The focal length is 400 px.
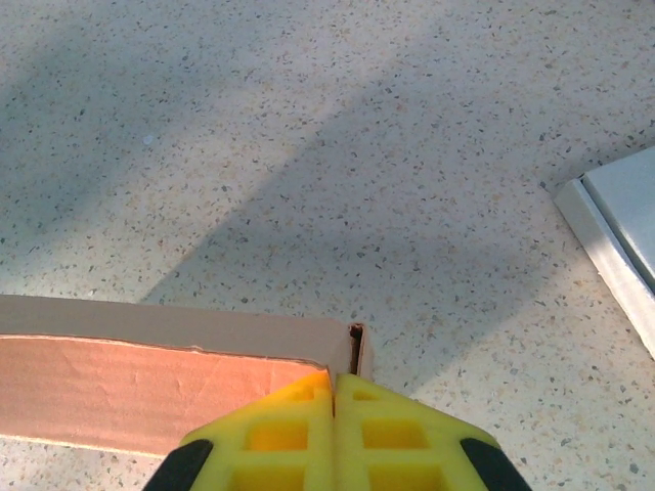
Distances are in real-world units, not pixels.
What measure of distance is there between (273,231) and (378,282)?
0.069m

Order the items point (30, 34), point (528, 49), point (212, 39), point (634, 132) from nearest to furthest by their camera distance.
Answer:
point (634, 132), point (528, 49), point (212, 39), point (30, 34)

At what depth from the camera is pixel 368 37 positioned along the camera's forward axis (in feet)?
0.910

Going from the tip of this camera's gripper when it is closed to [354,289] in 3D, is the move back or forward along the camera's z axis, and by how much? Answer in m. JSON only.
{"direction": "forward", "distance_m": 0.129}

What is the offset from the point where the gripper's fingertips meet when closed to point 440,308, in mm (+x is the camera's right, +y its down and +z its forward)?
(58, -3, 119)

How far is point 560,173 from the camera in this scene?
227 mm

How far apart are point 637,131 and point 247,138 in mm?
234

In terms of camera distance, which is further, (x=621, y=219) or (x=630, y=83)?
(x=630, y=83)

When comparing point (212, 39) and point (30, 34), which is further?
point (30, 34)

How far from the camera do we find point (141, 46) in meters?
0.305

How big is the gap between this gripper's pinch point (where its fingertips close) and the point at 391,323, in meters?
0.125

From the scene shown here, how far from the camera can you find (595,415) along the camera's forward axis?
18.7 centimetres

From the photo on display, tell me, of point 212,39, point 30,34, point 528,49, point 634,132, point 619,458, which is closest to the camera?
point 619,458

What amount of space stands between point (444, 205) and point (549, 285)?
7.0 centimetres

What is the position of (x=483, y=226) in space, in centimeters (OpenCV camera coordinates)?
(8.6, -1.3, 22.3)

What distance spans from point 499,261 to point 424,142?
8.5cm

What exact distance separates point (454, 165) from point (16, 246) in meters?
0.287

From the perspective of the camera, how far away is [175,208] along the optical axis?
25.5 centimetres

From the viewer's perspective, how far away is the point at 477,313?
209 millimetres

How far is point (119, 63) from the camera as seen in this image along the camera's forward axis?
0.302m

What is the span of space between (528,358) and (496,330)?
1.9 cm

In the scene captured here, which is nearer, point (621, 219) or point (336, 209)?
point (621, 219)

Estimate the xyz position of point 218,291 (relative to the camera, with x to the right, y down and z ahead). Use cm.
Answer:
(-6.4, 2.4, 23.3)

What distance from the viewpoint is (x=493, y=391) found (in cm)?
19.6

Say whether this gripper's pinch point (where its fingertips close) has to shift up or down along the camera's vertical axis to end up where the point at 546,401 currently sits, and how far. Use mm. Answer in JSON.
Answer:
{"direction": "down", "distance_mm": 39}

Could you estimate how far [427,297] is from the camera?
215 millimetres

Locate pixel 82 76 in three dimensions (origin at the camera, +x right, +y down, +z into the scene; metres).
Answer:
(-0.189, -0.133, 0.304)
